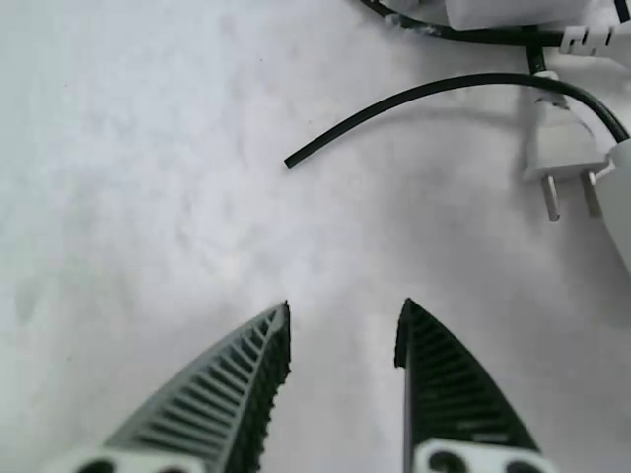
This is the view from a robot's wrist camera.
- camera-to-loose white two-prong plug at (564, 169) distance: 14.4cm
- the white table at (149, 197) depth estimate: 17.5cm
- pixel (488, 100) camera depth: 15.9cm
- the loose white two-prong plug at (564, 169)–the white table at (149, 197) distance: 14.9cm
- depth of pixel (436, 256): 14.9cm
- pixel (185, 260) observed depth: 16.5cm
